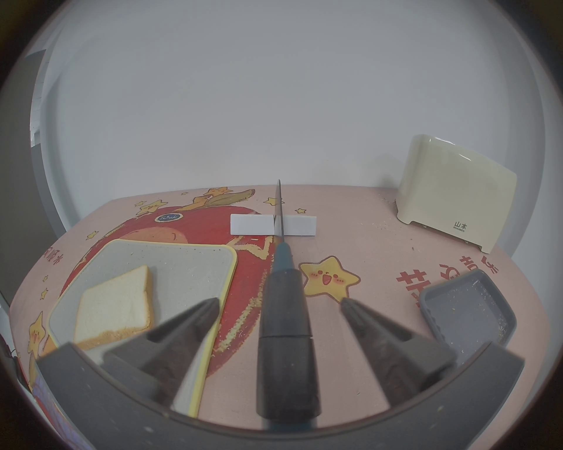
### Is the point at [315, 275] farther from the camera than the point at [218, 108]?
no

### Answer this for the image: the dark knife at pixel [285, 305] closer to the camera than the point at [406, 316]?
yes

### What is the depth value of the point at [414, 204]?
20.7 cm

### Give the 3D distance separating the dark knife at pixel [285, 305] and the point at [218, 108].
42.2 cm

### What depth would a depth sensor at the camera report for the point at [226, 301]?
12.2 cm

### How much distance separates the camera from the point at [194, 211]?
27.3 cm

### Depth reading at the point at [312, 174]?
39.1 cm

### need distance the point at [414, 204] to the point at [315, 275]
21.8 cm

